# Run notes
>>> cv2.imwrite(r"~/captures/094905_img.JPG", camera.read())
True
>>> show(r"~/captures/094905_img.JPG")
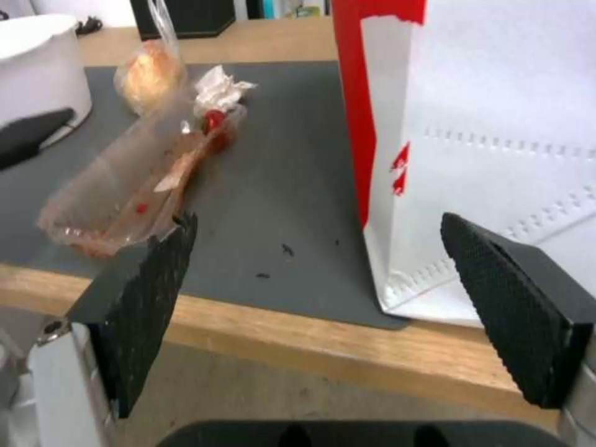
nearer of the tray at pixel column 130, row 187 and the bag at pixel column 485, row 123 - the bag
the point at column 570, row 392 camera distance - 7.5 centimetres
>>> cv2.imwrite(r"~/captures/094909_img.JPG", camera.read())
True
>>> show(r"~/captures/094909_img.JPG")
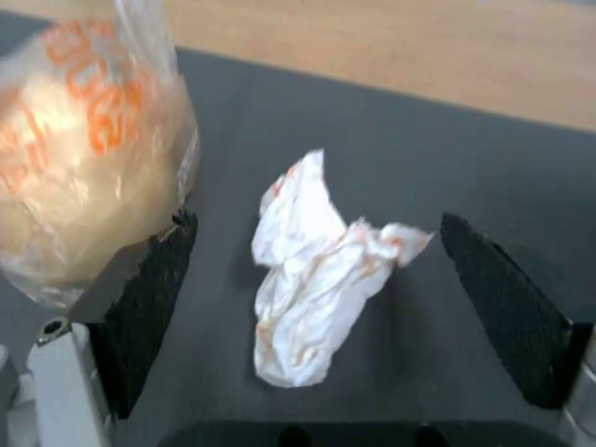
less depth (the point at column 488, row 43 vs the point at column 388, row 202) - the point at column 388, row 202
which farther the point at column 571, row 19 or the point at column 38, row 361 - the point at column 571, row 19
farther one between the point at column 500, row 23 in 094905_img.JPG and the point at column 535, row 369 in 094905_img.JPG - the point at column 500, row 23 in 094905_img.JPG
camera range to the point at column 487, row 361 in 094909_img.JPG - 13.8 centimetres
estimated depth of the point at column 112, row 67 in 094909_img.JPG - 12.2 centimetres
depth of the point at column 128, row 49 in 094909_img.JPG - 12.8 centimetres
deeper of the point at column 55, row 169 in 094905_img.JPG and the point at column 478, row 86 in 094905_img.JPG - the point at column 55, row 169 in 094905_img.JPG
